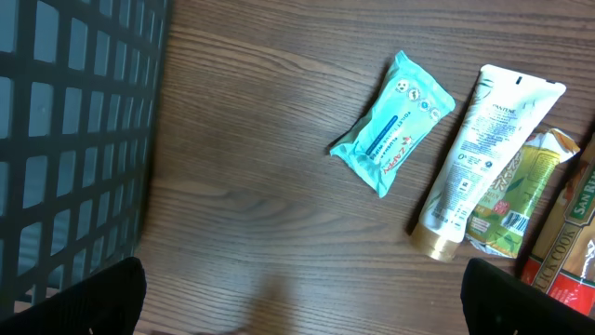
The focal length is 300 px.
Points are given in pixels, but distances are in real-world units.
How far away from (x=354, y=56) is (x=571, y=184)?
283mm

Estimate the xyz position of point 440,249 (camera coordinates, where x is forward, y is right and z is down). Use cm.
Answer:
(31.6, 14.8, 8.5)

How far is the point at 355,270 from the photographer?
365 mm

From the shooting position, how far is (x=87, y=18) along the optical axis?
172 millimetres

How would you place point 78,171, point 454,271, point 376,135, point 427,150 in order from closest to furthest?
point 78,171
point 376,135
point 427,150
point 454,271

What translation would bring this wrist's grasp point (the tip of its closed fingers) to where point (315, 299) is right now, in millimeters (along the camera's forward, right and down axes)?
(275, 21, 127)

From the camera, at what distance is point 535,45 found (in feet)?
1.069

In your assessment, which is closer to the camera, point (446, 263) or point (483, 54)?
point (483, 54)

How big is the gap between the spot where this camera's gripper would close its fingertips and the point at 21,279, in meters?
0.159

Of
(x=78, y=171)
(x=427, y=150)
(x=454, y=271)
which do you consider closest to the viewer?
(x=78, y=171)

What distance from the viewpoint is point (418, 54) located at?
32.7cm

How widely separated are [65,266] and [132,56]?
157 mm

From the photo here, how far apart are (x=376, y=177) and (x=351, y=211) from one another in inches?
2.15

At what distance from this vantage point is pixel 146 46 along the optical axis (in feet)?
0.839

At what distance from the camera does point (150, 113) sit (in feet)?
0.960

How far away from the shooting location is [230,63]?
0.327 m

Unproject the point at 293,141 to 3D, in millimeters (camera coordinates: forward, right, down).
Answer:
(341, -6, -30)

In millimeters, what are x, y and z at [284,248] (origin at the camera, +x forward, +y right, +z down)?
(360, -17, 96)

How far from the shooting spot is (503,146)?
0.301 meters

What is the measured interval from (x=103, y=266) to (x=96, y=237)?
37 millimetres

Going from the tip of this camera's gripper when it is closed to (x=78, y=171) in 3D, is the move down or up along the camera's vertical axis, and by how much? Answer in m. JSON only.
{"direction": "up", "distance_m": 0.032}

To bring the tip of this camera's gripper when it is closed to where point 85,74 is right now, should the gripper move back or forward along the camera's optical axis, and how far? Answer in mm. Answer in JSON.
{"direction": "forward", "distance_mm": 83}

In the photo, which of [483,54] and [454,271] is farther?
[454,271]

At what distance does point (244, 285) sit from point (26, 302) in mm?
231

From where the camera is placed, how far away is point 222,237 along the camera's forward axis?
1.175 feet

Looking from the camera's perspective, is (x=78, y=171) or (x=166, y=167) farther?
(x=166, y=167)

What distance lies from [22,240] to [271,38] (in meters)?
0.270
